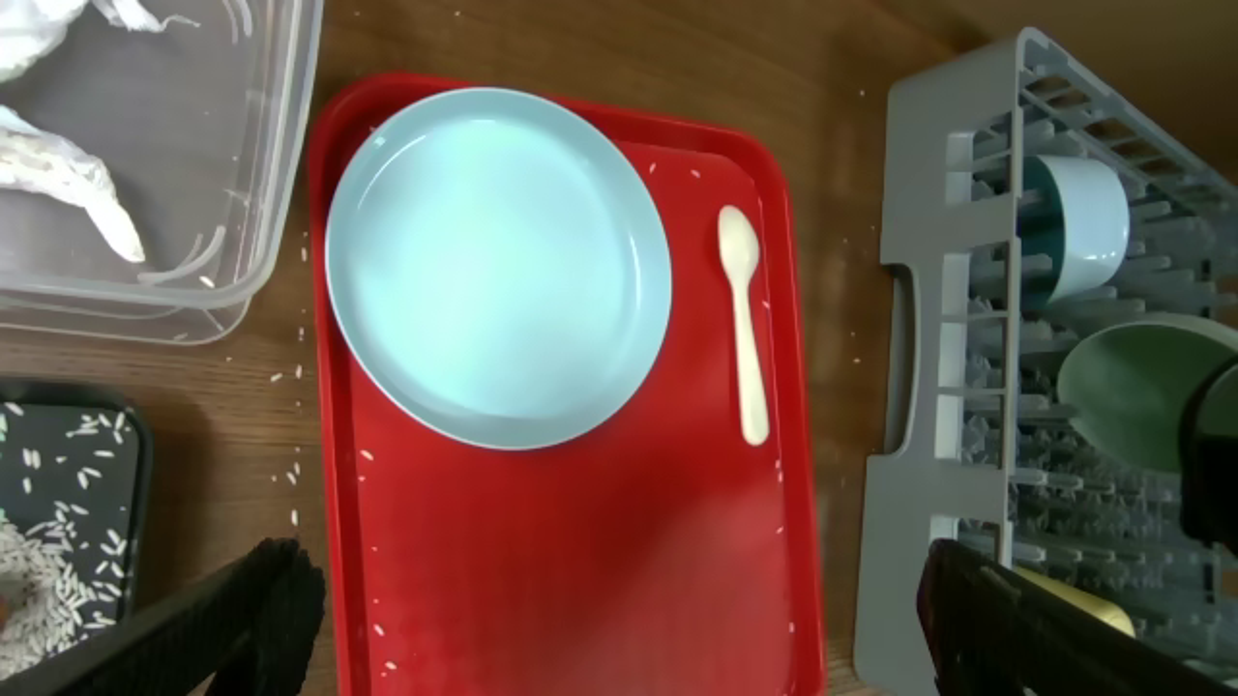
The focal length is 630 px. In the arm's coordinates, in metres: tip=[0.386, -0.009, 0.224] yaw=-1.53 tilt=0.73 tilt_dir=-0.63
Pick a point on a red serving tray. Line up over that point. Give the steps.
Red serving tray: at (583, 561)
Where the gripper would land: (378, 460)
Error right in the image ≈ 0.111 m
Error up in the image ≈ -0.061 m
Image right, in the arm's axes = (cos(yaw), sin(yaw)) = (cos(-1.53), sin(-1.53)) = (0.041, -0.999)
Image up, in the arm's axes = (-sin(yaw), cos(yaw)) = (0.999, 0.041)
Move = error right · image right + error up · image up = 0.111 · (0.041, -0.999) + (-0.061) · (0.999, 0.041) = (-0.056, -0.113) m
New position = tip + move = (0.386, -0.009) + (-0.056, -0.113) = (0.330, -0.122) m
Length of the move = √((-0.056)² + (-0.113)²) = 0.126 m
Lined up before the move (within 0.02 m)? 0.126 ≥ 0.02, so no
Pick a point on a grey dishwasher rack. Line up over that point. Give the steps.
Grey dishwasher rack: at (908, 387)
Where the gripper would land: (378, 460)
Error right in the image ≈ 0.375 m
Error up in the image ≈ 0.043 m
Image right, in the arm's axes = (cos(yaw), sin(yaw)) = (cos(-1.53), sin(-1.53)) = (0.041, -0.999)
Image up, in the arm's axes = (-sin(yaw), cos(yaw)) = (0.999, 0.041)
Move = error right · image right + error up · image up = 0.375 · (0.041, -0.999) + 0.043 · (0.999, 0.041) = (0.058, -0.373) m
New position = tip + move = (0.386, -0.009) + (0.058, -0.373) = (0.444, -0.382) m
Length of the move = √(0.058² + (-0.373)²) = 0.377 m
Lined up before the move (within 0.02 m)? 0.377 ≥ 0.02, so no
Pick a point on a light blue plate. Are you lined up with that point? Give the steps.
Light blue plate: at (498, 261)
Where the gripper would land: (378, 460)
Error right in the image ≈ 0.055 m
Error up in the image ≈ 0.102 m
Image right, in the arm's axes = (cos(yaw), sin(yaw)) = (cos(-1.53), sin(-1.53)) = (0.041, -0.999)
Image up, in the arm's axes = (-sin(yaw), cos(yaw)) = (0.999, 0.041)
Move = error right · image right + error up · image up = 0.055 · (0.041, -0.999) + 0.102 · (0.999, 0.041) = (0.104, -0.051) m
New position = tip + move = (0.386, -0.009) + (0.104, -0.051) = (0.490, -0.060) m
Length of the move = √(0.104² + (-0.051)²) = 0.116 m
Lined up (within 0.02 m)? 0.116 ≥ 0.02, so no
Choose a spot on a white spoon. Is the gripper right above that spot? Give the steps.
White spoon: at (743, 348)
Where the gripper would land: (378, 460)
Error right in the image ≈ 0.223 m
Error up in the image ≈ 0.065 m
Image right, in the arm's axes = (cos(yaw), sin(yaw)) = (cos(-1.53), sin(-1.53)) = (0.041, -0.999)
Image up, in the arm's axes = (-sin(yaw), cos(yaw)) = (0.999, 0.041)
Move = error right · image right + error up · image up = 0.223 · (0.041, -0.999) + 0.065 · (0.999, 0.041) = (0.074, -0.220) m
New position = tip + move = (0.386, -0.009) + (0.074, -0.220) = (0.460, -0.229) m
Length of the move = √(0.074² + (-0.220)²) = 0.232 m
Lined up (within 0.02 m)? 0.232 ≥ 0.02, so no
